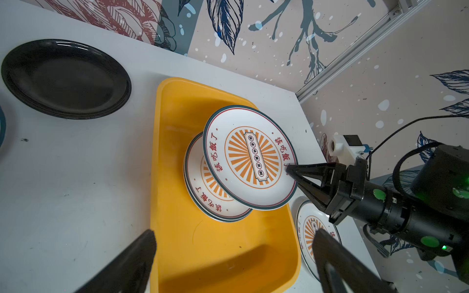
Can you tell me how I should move the hand, sideways, vertically and forward or back, to get to the black plate near (61, 75)?
Answer: left 283 millimetres; up 59 millimetres; forward 225 millimetres
For alignment with the top plate near (248, 149), what lateral step should the arm take?
Answer: right 26 millimetres
Is the gripper going to be short of the top plate near (248, 149) even after moving 80 millimetres in the direction it points? (Y/N)
Answer: Y
